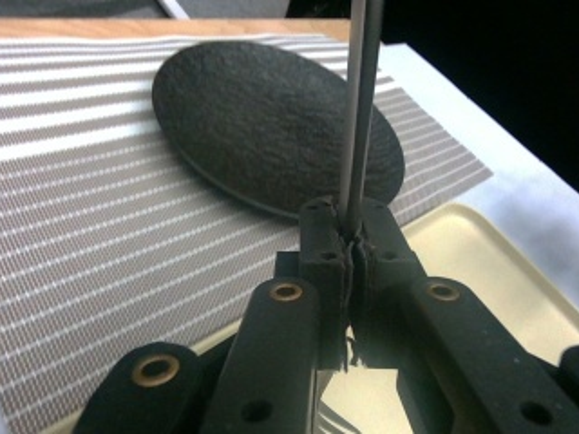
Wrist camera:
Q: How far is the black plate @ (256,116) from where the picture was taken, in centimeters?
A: 32.5 centimeters
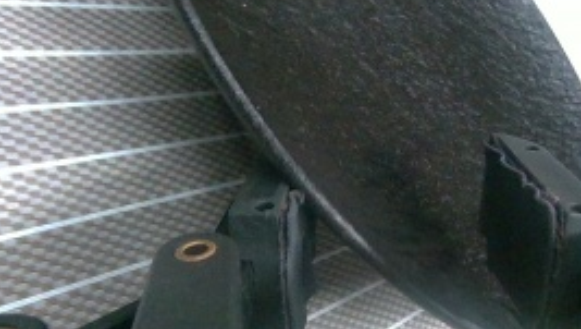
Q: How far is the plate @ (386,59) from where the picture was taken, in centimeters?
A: 15.4 centimeters
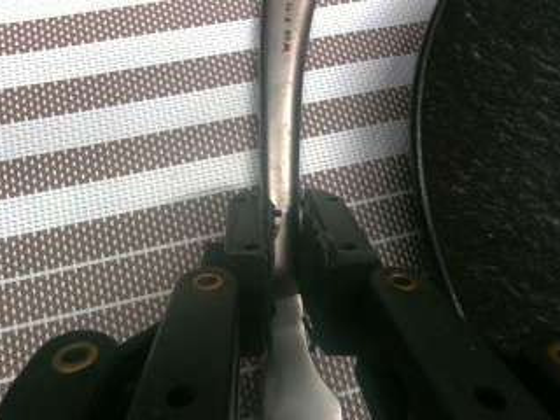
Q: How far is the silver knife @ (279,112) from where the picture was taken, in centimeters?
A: 9.9 centimeters
